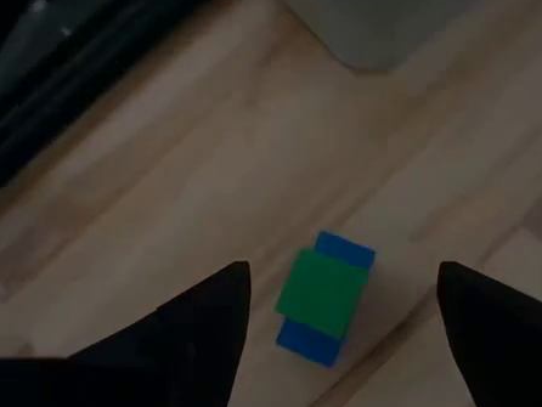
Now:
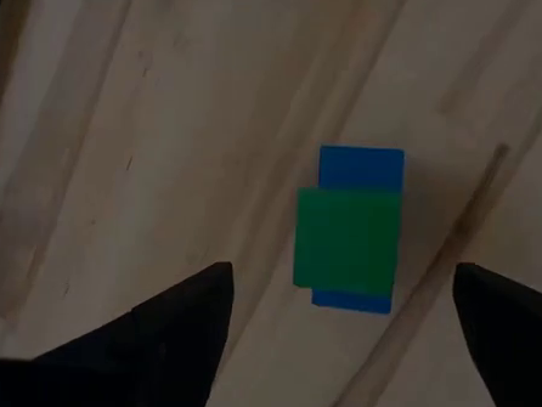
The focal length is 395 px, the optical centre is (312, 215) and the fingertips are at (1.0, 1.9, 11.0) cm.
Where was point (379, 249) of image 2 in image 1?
[344, 302]
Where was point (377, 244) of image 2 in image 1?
[344, 298]
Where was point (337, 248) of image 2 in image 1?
[317, 291]
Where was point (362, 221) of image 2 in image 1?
[338, 279]
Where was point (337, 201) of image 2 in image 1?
[325, 261]
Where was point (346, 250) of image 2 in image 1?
[323, 295]
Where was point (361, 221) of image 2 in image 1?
[337, 279]
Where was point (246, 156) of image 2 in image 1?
[260, 226]
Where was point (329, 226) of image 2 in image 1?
[316, 276]
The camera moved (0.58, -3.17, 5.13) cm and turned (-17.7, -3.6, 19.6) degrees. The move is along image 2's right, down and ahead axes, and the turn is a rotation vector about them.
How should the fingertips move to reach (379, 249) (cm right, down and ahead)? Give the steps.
Same point in image 1: (344, 302)
Lens distortion: small
With the camera's turn undone = (344, 302) rotated by (17.7, 3.6, -19.6) degrees = (375, 161)
Disparity in y = 161 - 249 = -88 px
Pixels from centre = 161 - 215 = -54 px
Depth = (focal length * move down - pixels from centre * move ahead) / disparity = (395 * (-3.17) - (-54) * 5.13) / (-88) = (-1252.15 - (-277.02)) / (-88) = -975.13 / (-88) = 11.1 cm
Right of the camera = (x - centre x) * depth / focal length = (379 - 312) * 11.1 / 395 = 1.9 cm
Down from the camera = (y - centre y) * depth / focal length = (249 - 215) * 11.1 / 395 = 1.0 cm
From the fingertips = (right, down, depth) - fingertips = (1.9, 1.0, 11.1) - (1.0, 1.9, 11.0) = (0.9, -0.9, 0.1) cm
Between the fingers? yes
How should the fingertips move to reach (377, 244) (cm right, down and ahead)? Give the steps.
Same point in image 1: (344, 298)
Lens distortion: small
With the camera's turn undone = (344, 298) rotated by (17.7, 3.6, -19.6) degrees = (374, 157)
Disparity in y = 157 - 244 = -87 px
Pixels from centre = 157 - 215 = -58 px
Depth = (focal length * move down - pixels from centre * move ahead) / disparity = (395 * (-3.17) - (-58) * 5.13) / (-87) = (-1252.15 - (-297.54)) / (-87) = -954.61 / (-87) = 11.0 cm
Right of the camera = (x - centre x) * depth / focal length = (377 - 312) * 11.0 / 395 = 1.8 cm
Down from the camera = (y - centre y) * depth / focal length = (244 - 215) * 11.0 / 395 = 0.8 cm
From the fingertips = (right, down, depth) - fingertips = (1.8, 0.8, 11.0) - (1.0, 1.9, 11.0) = (0.8, -1.1, 0.0) cm
Between the fingers? maybe
